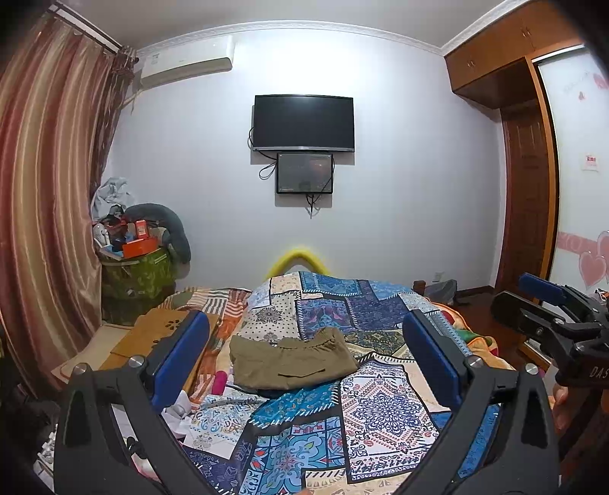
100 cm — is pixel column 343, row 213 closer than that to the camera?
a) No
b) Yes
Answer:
a
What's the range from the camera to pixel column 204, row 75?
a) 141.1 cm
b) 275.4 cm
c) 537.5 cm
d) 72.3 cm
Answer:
a
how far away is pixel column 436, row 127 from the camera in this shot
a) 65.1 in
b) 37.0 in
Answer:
a
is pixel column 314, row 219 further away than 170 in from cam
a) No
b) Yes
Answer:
a
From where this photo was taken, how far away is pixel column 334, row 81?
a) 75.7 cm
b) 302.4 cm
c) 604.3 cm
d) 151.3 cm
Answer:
d
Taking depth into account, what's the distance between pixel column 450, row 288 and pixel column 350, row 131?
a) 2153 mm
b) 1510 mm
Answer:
b
